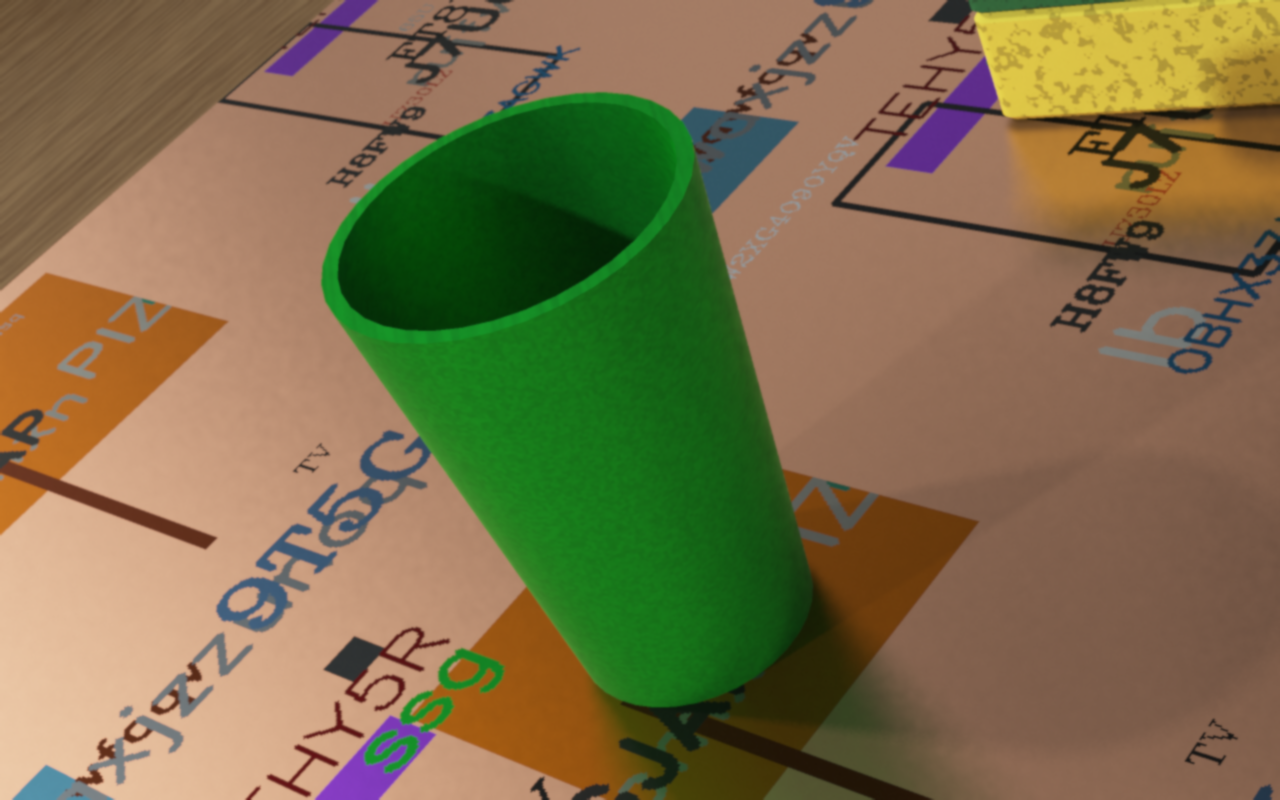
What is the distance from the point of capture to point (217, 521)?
52.8 centimetres

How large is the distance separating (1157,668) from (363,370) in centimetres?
22.3

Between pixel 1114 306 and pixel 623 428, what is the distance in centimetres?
13.6

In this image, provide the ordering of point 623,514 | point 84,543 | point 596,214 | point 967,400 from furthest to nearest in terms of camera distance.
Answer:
point 84,543 → point 967,400 → point 596,214 → point 623,514

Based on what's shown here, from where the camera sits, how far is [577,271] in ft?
1.421

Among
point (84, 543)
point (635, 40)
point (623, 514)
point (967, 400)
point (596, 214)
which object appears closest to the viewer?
point (623, 514)

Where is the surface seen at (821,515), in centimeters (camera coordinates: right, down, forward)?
(3.5, 2.2, 45.9)

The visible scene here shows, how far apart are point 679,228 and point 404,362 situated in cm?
4.9

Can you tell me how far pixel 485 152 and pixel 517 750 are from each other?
0.363ft

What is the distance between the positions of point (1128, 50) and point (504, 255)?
162mm

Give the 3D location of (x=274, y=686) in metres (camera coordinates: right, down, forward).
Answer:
(-0.074, 0.058, 0.477)

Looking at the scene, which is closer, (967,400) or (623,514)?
(623,514)

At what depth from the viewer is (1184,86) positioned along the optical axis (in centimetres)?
51.2

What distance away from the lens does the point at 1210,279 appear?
1.549 ft

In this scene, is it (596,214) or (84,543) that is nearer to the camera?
(596,214)

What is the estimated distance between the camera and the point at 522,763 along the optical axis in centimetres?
43.6

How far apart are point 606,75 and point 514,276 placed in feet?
0.653

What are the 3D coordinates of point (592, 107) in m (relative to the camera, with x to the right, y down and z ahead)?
(-0.008, -0.051, 0.411)

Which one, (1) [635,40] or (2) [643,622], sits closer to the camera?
(2) [643,622]

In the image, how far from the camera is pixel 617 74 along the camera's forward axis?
2.028ft

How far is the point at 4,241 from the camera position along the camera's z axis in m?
2.574

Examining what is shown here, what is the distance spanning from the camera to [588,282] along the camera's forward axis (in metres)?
0.368

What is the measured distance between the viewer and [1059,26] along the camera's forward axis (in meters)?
0.514
